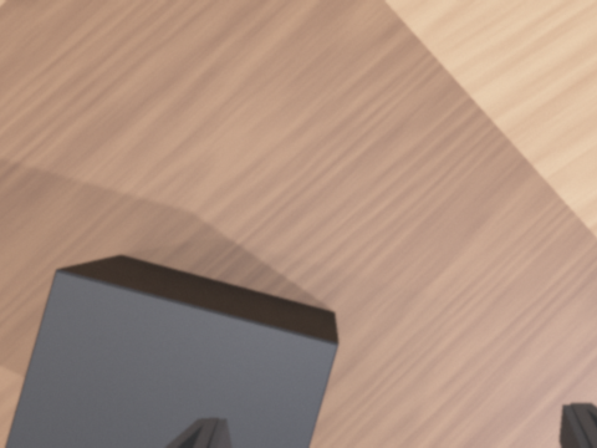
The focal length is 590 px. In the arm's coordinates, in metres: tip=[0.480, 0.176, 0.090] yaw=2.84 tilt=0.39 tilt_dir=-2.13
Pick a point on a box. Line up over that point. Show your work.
Box: pixel (171, 361)
Spot straight below the gripper: (353, 302)
Error right in the image ≈ -0.066 m
Error up in the image ≈ -0.006 m
Image right, in the arm's axes = (cos(yaw), sin(yaw)) = (cos(2.84), sin(2.84)) = (-0.955, 0.297)
Image up, in the arm's axes = (-sin(yaw), cos(yaw)) = (-0.297, -0.955)
Move = error right × image right + error up × image up = -0.066 × (-0.955, 0.297) + (-0.006) × (-0.297, -0.955) = (0.065, -0.014) m
Target = tip + move = (0.480, 0.176) + (0.065, -0.014) = (0.545, 0.162) m
Length of the move = √(0.065² + (-0.014)²) = 0.066 m
Lined up already (within 0.02 m)? 0.066 ≥ 0.02, so no
